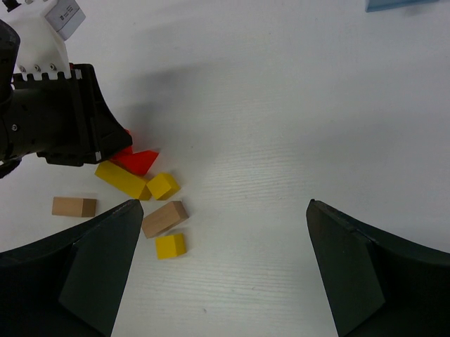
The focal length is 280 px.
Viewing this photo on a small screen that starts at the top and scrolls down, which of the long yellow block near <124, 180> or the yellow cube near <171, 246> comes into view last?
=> The yellow cube.
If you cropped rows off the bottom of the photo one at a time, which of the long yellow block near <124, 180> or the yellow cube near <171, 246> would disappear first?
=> The yellow cube.
